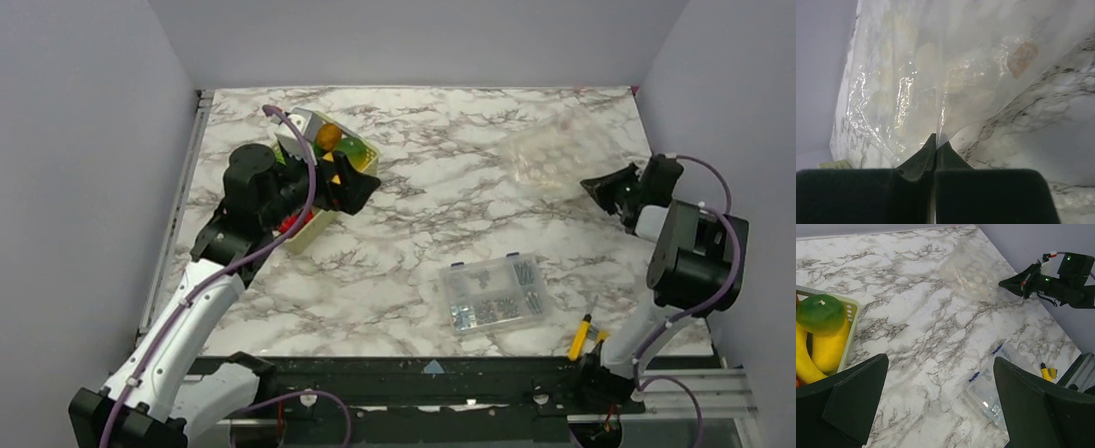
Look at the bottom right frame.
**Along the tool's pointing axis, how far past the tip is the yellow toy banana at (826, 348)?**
Something like 11.5 centimeters.

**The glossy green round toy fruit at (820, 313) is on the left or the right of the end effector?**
For the glossy green round toy fruit at (820, 313), it's left.

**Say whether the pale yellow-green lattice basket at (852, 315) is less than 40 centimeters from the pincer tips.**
yes

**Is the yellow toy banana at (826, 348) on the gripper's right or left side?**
For the yellow toy banana at (826, 348), it's left.

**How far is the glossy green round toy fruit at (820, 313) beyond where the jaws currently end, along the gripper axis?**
Close to 13.9 centimeters.

